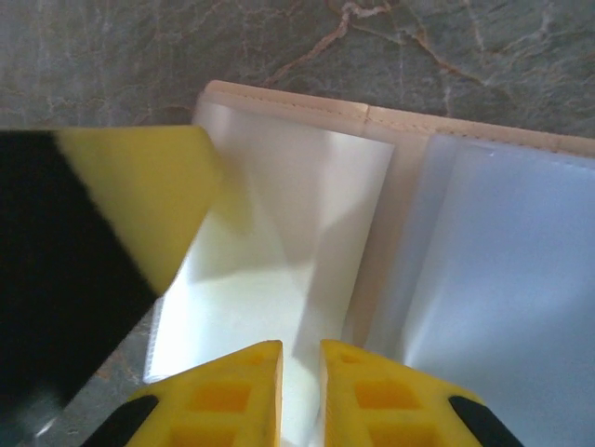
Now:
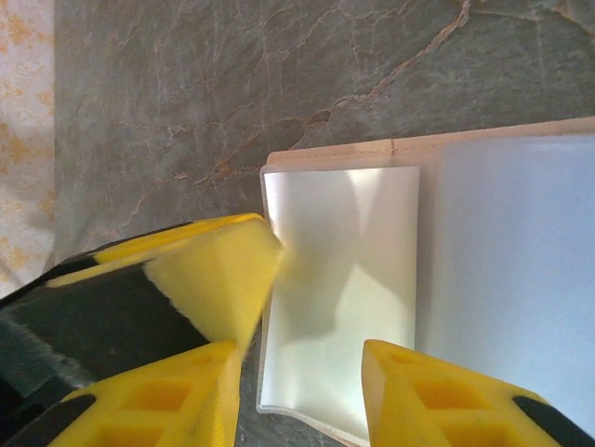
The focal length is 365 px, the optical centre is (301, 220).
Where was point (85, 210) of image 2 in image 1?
out of view
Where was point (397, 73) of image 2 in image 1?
[281, 73]
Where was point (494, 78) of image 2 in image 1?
[363, 92]
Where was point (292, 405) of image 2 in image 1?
hidden
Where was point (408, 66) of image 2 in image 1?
[291, 68]
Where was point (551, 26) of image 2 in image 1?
[411, 51]
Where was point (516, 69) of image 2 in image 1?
[381, 86]
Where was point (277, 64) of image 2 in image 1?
[169, 47]
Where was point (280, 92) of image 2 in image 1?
[169, 77]
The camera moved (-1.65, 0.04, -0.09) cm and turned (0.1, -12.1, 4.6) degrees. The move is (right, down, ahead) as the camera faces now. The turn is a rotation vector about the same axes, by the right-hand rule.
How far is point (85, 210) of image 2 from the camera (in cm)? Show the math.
In image 1: out of view, so can't triangulate
Depth by eye: about 33.5 cm
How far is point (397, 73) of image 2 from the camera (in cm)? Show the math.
In image 1: (281, 73)
Lens distortion: small
With the camera's turn undone = (281, 73) rotated by (-0.1, 12.1, -4.6) degrees = (347, 72)
Shift in x = 347 - 397 = -50 px
Pixels from centre = 347 - 301 = 46 px
Depth = (focal length * move right - pixels from centre * move ahead) / shift = (365 * (-1.65) - 46 * (-0.09)) / (-50) = (-602.25 - (-4.14)) / (-50) = -598.11 / (-50) = 12.0 cm
